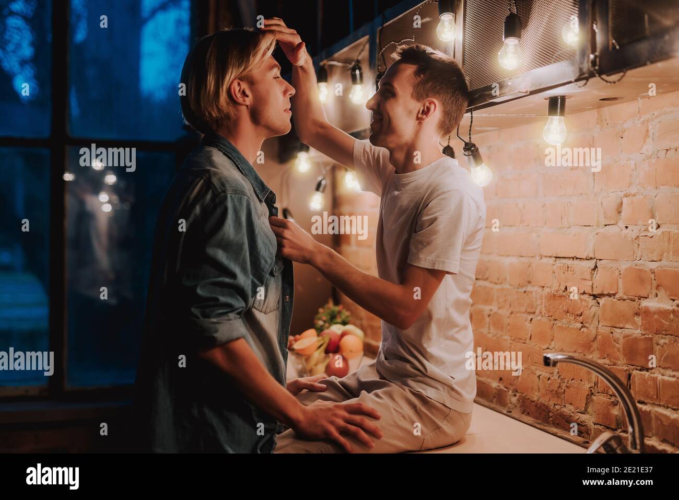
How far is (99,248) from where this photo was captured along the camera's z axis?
3199mm

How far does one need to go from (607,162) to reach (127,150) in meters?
2.63

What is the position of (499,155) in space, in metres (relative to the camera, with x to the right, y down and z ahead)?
(0.60, -0.35, 2.04)

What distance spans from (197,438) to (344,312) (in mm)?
1666

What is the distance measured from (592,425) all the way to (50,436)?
8.79 feet

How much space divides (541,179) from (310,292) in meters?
1.57

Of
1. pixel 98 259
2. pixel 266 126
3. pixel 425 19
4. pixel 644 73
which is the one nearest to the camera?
pixel 644 73

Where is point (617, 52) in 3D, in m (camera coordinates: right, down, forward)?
(0.58, -0.41, 1.13)

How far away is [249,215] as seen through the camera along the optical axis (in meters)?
1.23

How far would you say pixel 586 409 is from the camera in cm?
171

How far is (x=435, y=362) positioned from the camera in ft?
4.91

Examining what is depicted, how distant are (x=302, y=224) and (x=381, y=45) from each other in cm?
128

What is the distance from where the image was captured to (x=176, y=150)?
3.26 metres

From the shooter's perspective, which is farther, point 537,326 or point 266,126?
point 537,326

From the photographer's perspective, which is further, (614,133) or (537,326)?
(537,326)

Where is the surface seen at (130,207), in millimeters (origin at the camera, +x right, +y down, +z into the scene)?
(-1261, -259, 3283)

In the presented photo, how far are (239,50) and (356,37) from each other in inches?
32.8

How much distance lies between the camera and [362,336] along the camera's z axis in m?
2.66

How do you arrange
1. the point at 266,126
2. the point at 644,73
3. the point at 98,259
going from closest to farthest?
the point at 644,73 < the point at 266,126 < the point at 98,259

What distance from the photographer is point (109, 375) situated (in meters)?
3.21

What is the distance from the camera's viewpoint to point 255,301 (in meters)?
1.29

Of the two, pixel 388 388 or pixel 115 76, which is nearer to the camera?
pixel 388 388

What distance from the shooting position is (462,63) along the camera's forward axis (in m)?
1.60
